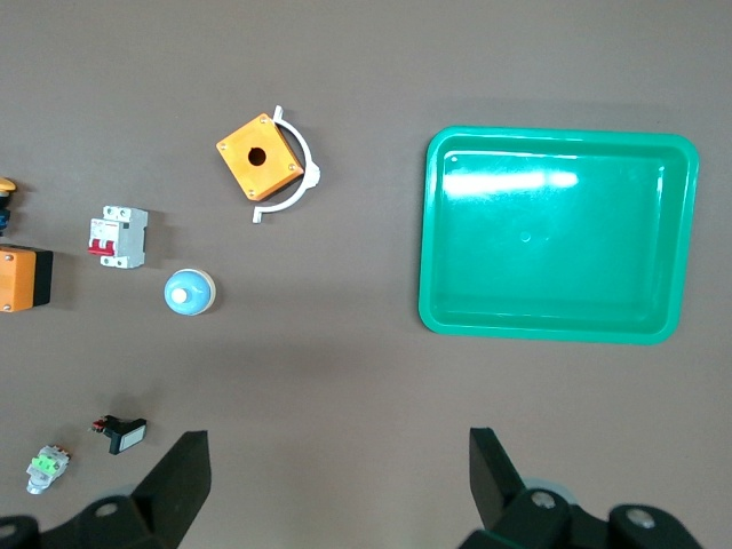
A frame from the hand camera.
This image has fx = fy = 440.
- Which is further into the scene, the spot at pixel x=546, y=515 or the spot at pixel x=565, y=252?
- That's the spot at pixel x=565, y=252.
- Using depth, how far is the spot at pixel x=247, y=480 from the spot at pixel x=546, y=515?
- Estimated: 63 cm.
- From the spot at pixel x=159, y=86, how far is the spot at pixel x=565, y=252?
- Estimated: 58 cm.
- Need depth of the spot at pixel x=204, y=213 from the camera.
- About 60 cm.
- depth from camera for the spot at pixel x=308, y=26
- It's roughly 56 cm from the lens.
